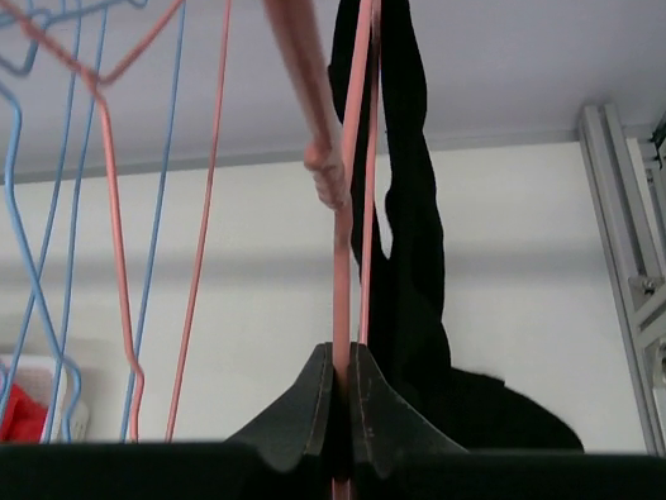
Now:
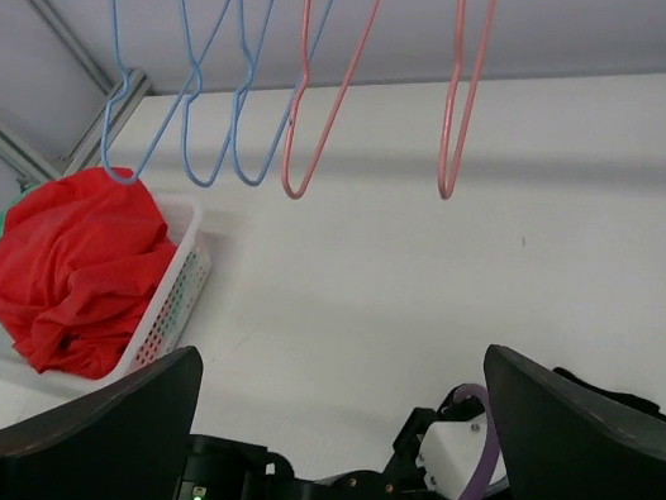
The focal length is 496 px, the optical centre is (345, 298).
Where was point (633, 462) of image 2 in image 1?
on the gripper
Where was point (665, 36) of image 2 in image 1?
[515, 111]
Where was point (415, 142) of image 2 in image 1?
[289, 236]
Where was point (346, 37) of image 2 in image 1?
[195, 121]
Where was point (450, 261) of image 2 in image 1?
hidden
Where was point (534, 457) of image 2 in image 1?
on the gripper
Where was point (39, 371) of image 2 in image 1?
out of view
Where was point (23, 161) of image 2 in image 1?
out of view
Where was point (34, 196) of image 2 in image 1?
out of view
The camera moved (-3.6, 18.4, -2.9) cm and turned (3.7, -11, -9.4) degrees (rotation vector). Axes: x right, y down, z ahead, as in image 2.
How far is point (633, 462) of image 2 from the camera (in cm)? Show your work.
Match in image 1: it moves with the camera, so can't triangulate
Depth by eye: about 7.3 cm
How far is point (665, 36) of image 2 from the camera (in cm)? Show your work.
Match in image 1: (515, 111)
Lens distortion: small
Corrected for the turn = (515, 111) rotated by (-3.7, 11, 9.4) degrees = (654, 171)
Parallax in y = 171 - 36 = 135 px
Pixels from centre = 171 - 298 = -127 px
Depth = (focal length * move down - pixels from centre * move ahead) / parallax = (496 * 18.4 - (-127) * (-2.9)) / 135 = (9126.4 - 368.3) / 135 = 8758.1 / 135 = 64.9 cm
